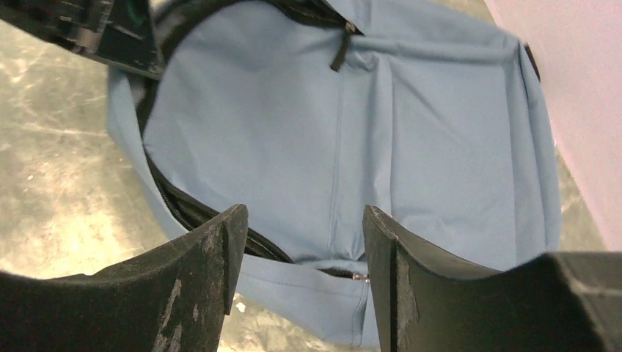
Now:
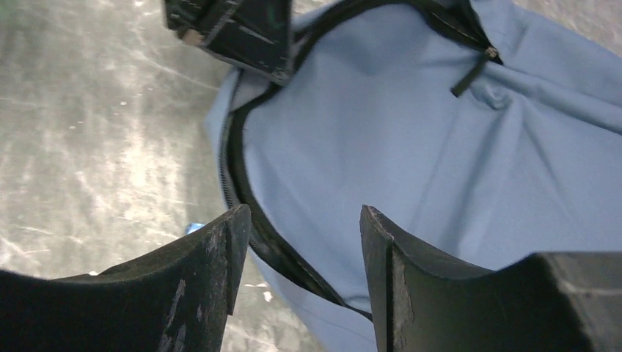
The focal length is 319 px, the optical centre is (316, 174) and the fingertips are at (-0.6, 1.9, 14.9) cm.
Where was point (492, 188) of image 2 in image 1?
[386, 131]
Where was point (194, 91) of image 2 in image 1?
[103, 143]
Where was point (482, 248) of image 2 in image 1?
[394, 181]
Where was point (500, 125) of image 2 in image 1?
[376, 81]
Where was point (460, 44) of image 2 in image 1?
[323, 27]
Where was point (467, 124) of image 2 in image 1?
[352, 89]
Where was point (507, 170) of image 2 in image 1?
[393, 115]
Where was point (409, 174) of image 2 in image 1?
[319, 145]
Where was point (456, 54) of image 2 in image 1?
[323, 36]
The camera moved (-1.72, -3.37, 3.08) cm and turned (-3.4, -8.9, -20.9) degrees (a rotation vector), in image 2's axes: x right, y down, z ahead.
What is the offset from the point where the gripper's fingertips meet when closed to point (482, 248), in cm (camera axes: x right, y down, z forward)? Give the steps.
In image 1: (394, 181)
Lens distortion: small
Without the rotation = (394, 181) rotated by (3.4, 8.9, 20.9) degrees = (443, 200)
Shift in y = 200 − 248 = -48 px
Pixels from centre = 200 − 174 = 26 px
Depth = (focal length × move down − pixels from centre × move ahead) / shift = (319 × (-3.37) − 26 × 3.08) / (-48) = (-1075.03 − 80.08) / (-48) = -1155.11 / (-48) = 24.1 cm
Right of the camera = (x − centre x) × depth / focal length = (482 − 316) × 24.1 / 319 = 12.5 cm
Down from the camera = (y − centre y) × depth / focal length = (248 − 174) × 24.1 / 319 = 5.6 cm
Offset = (right, down, depth) − fingertips = (12.5, 5.6, 24.1) − (-0.6, 1.9, 14.9) = (13.1, 3.7, 9.2) cm
Between the fingers? no
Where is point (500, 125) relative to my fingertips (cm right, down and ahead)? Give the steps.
In image 1: (376, 81)
Lens distortion: small
Without the rotation = (376, 81) rotated by (3.4, 8.9, 20.9) degrees = (465, 94)
Shift in x = 465 − 500 = -35 px
Pixels from centre = 465 − 316 = 149 px
Depth = (focal length × move right − pixels from centre × move ahead) / shift = (319 × (-1.72) − 149 × 3.08) / (-35) = (-548.68 − 458.92) / (-35) = -1007.6 / (-35) = 28.8 cm
Right of the camera = (x − centre x) × depth / focal length = (500 − 316) × 28.8 / 319 = 16.6 cm
Down from the camera = (y − centre y) × depth / focal length = (125 − 174) × 28.8 / 319 = -4.4 cm
Offset = (right, down, depth) − fingertips = (16.6, -4.4, 28.8) − (-0.6, 1.9, 14.9) = (17.2, -6.3, 13.9) cm
Between the fingers? no
